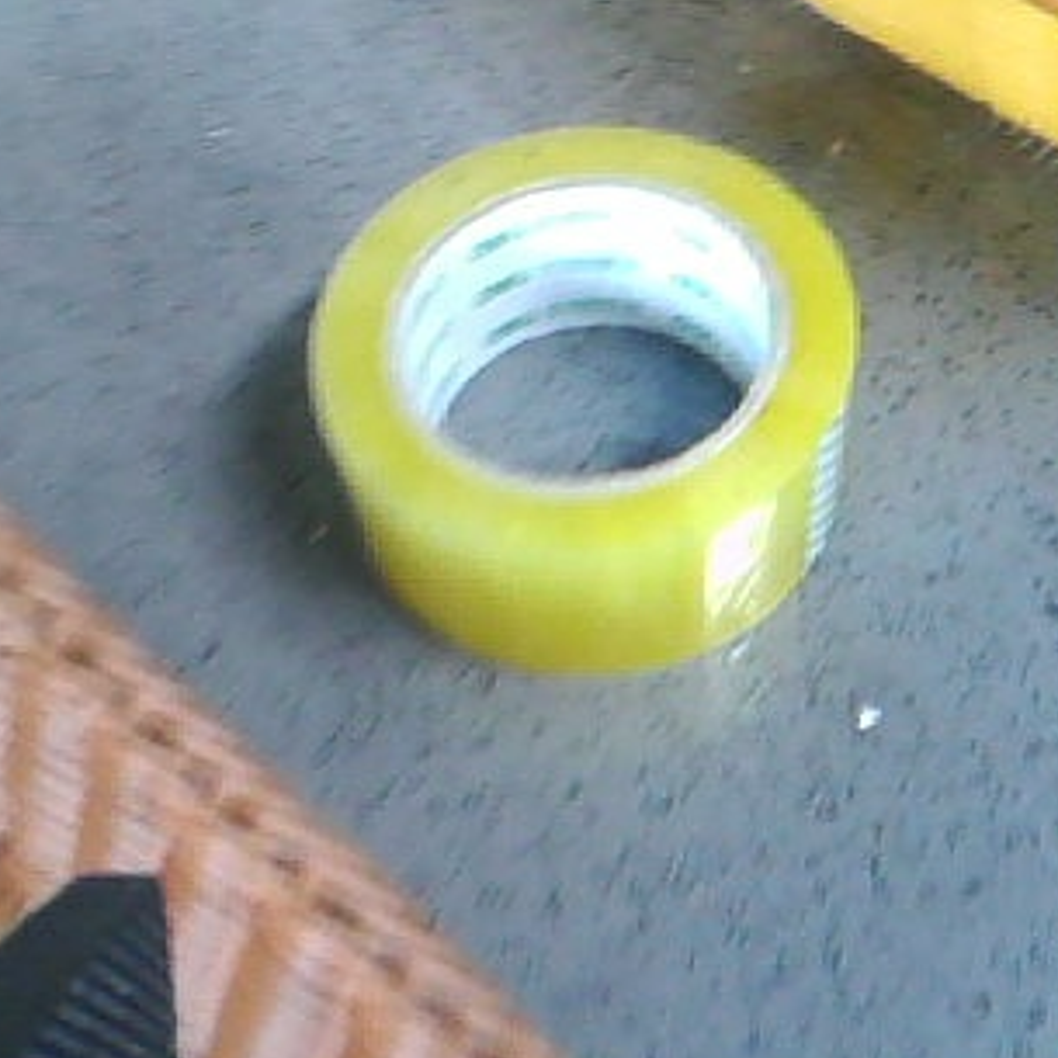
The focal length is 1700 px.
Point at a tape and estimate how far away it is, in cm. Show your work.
Pixel: (563, 230)
Edge pixels: (582, 130), (582, 671)
Size in the image = 671 - 130 = 541 px
Actual size ~ 11.0 cm
Distance from the camera = focal length * actual size / size in the image = 1700 * 11.0 / 541 = 34.6 cm
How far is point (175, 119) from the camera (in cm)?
41.8
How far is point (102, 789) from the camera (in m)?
0.27
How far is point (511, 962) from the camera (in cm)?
31.2
